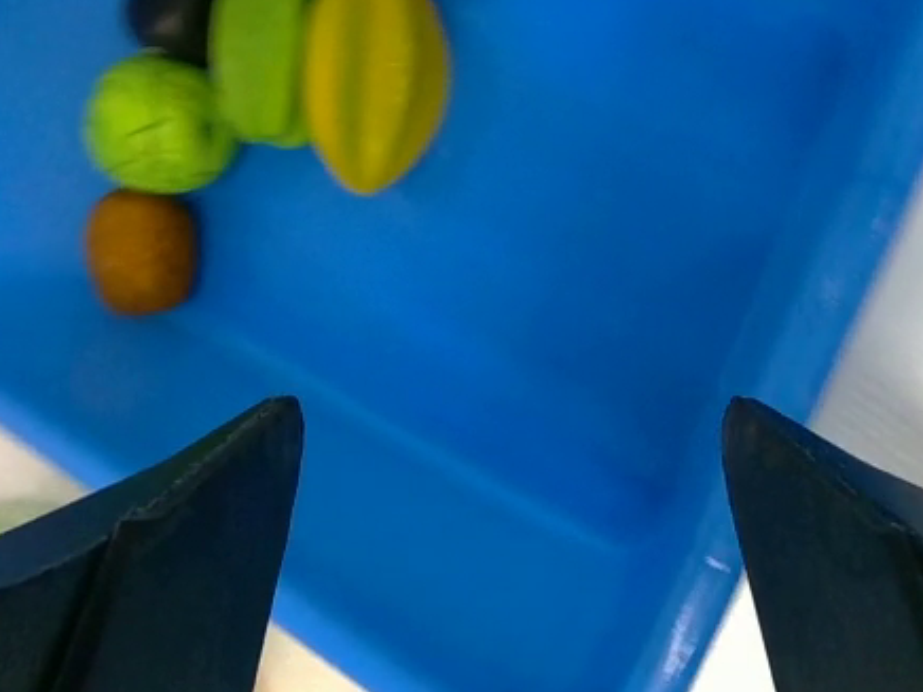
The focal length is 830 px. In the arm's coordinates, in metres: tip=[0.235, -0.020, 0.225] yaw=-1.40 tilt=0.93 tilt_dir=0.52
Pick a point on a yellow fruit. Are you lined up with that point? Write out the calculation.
Yellow fruit: at (375, 49)
Spot straight below the gripper: (729, 348)
Offset right in the picture ~ -0.137 m
Offset up in the picture ~ 0.126 m
Picture right, in the arm's axes = (cos(yaw), sin(yaw)) = (cos(-1.40), sin(-1.40)) = (0.170, -0.985)
Picture up, in the arm's axes = (-sin(yaw), cos(yaw)) = (0.985, 0.170)
Move = offset right * picture right + offset up * picture up = -0.137 * (0.170, -0.985) + 0.126 * (0.985, 0.170) = (0.101, 0.156) m
Goal = tip + move = (0.235, -0.020) + (0.101, 0.156) = (0.336, 0.136) m
Distance to move = sqrt(0.101**2 + 0.156**2) = 0.186 m
Lined up (within 0.02 m)? 0.186 >= 0.02, so no
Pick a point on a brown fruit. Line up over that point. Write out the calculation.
Brown fruit: at (140, 233)
Spot straight below the gripper: (729, 348)
Offset right in the picture ~ -0.281 m
Offset up in the picture ~ 0.055 m
Picture right, in the arm's axes = (cos(yaw), sin(yaw)) = (cos(-1.40), sin(-1.40)) = (0.170, -0.985)
Picture up, in the arm's axes = (-sin(yaw), cos(yaw)) = (0.985, 0.170)
Move = offset right * picture right + offset up * picture up = -0.281 * (0.170, -0.985) + 0.055 * (0.985, 0.170) = (0.006, 0.286) m
Goal = tip + move = (0.235, -0.020) + (0.006, 0.286) = (0.241, 0.266) m
Distance to move = sqrt(0.006**2 + 0.286**2) = 0.286 m
Lined up before moving (within 0.02 m)? 0.286 >= 0.02, so no
